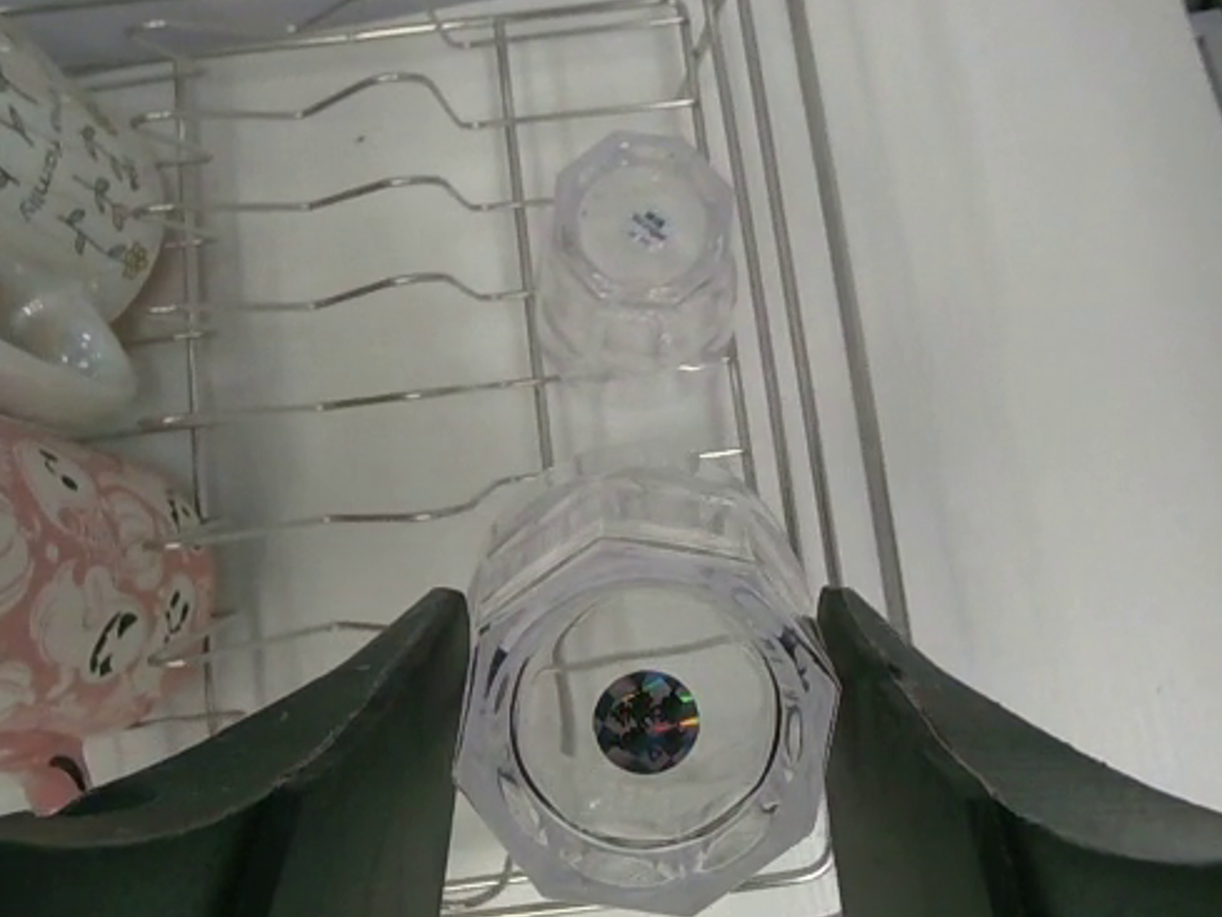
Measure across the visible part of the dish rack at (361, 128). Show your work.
True span ≈ 24.7 cm
Edge pixels: (128, 322), (835, 188)
Apparent span = √((835 - 128)² + (322 - 188)²) = 720 px
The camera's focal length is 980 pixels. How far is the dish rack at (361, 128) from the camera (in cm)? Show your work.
Distance = focal length · true span / apparent span = 980 · 24.7 / 720 = 33.6 cm
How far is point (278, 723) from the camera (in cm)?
9.1
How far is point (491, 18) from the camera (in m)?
0.347
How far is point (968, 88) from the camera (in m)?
0.357
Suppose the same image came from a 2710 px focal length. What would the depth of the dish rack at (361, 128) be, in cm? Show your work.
Distance = focal length · true span / apparent span = 2710 · 24.7 / 720 = 93.0 cm
